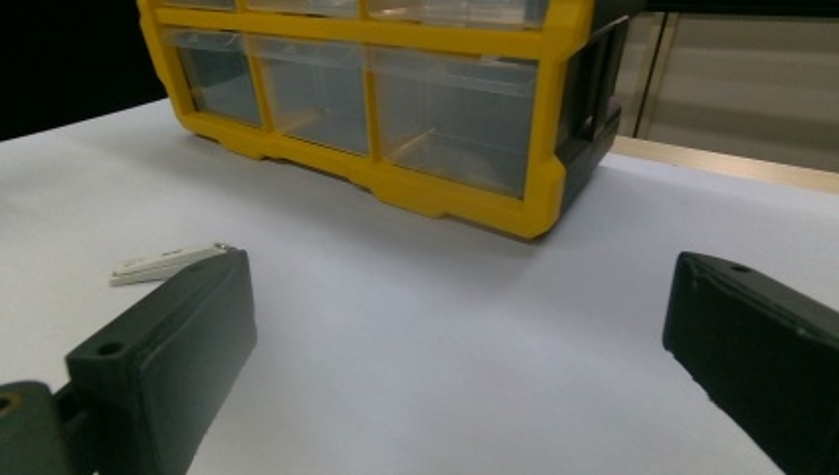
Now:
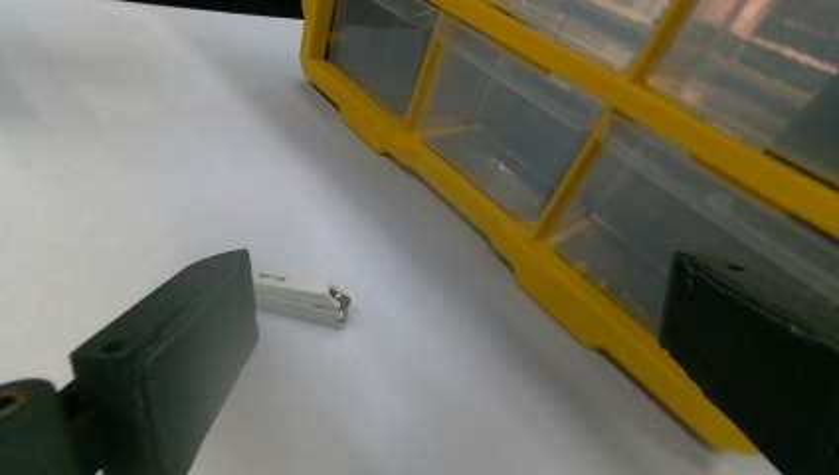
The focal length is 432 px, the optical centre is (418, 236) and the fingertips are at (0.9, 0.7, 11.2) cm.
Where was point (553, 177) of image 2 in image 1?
[365, 111]
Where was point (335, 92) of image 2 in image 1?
[212, 130]
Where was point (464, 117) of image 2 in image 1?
[316, 107]
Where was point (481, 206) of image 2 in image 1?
[335, 159]
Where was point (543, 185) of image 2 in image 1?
[362, 121]
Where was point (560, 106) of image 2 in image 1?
[333, 58]
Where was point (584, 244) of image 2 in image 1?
[423, 152]
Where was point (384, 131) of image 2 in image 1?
[253, 140]
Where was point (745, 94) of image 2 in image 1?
out of view
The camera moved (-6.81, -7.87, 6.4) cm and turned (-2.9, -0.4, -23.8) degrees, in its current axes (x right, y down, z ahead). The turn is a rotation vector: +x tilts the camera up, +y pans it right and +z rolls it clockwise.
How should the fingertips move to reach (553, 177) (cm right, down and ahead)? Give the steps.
Match in image 1: (365, 111)
Lens distortion: small
With the camera's turn undone = (365, 111) rotated by (2.9, 0.4, 23.8) degrees = (427, 77)
Parallax in x = 427 − 553 = -126 px
Pixels from centre = 427 − 418 = 9 px
Depth = (focal length × move right − pixels from centre × move ahead) ÷ parallax = (432 × (-6.81) − 9 × 6.4) ÷ (-126) = (-2941.92 − 57.6) ÷ (-126) = -2999.52 ÷ (-126) = 23.8 cm
Right of the camera = (x − centre x) × depth ÷ focal length = (553 − 418) × 23.8 ÷ 432 = 7.4 cm
Down from the camera = (y − centre y) × depth ÷ focal length = (177 − 236) × 23.8 ÷ 432 = -3.3 cm
From the fingertips = (right, down, depth) − fingertips = (7.4, -3.3, 23.8) − (0.9, 0.7, 11.2) = (6.5, -4.0, 12.6) cm
If I closed now, would that point be between the fingertips? no
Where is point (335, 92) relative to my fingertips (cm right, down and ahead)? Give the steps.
Match in image 1: (212, 130)
Lens distortion: small
With the camera's turn undone = (212, 130) rotated by (2.9, 0.4, 23.8) degrees = (277, 32)
Parallax in y = 32 − 92 = -60 px
Pixels from centre = 32 − 236 = -204 px
Depth = (focal length × move down − pixels from centre × move ahead) ÷ parallax = (432 × (-7.87) − (-204) × 6.4) ÷ (-60) = (-3399.84 − (-1305.6)) ÷ (-60) = -2094.24 ÷ (-60) = 34.9 cm
Right of the camera ≈ -6.8 cm
Down from the camera ≈ -11.7 cm
From the fingertips = (right, down, depth) − fingertips = (-6.8, -11.7, 34.9) − (0.9, 0.7, 11.2) = (-7.7, -12.4, 23.7) cm
If I closed now, would that point be between the fingertips? no
